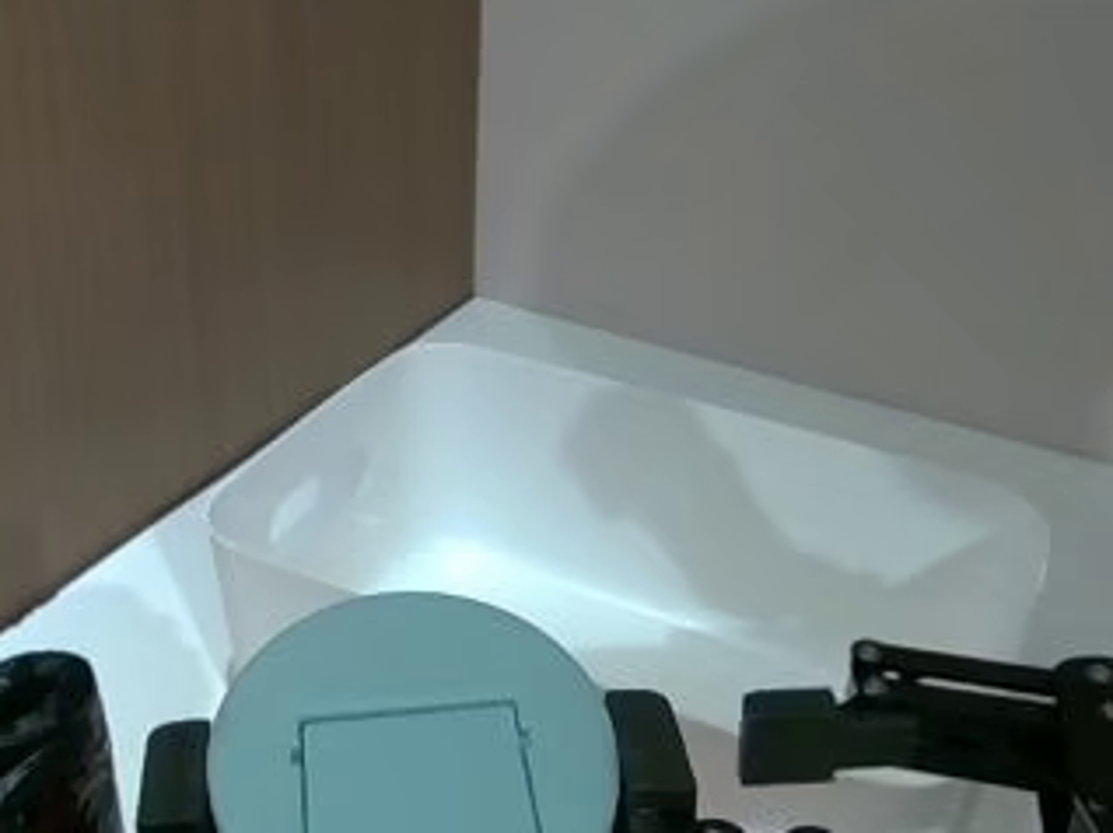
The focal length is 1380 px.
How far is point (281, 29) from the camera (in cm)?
73.3
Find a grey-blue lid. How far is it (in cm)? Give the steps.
Location: (407, 750)
Edge pixels: (215, 813), (610, 813)
Span in pixels = 610 - 215 = 395 px
Physical span: about 4.7 cm
Depth = focal length * physical span / span in pixels = 1380 * 4.7 / 395 = 16.4 cm
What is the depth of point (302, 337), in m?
0.82
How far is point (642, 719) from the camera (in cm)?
17.4
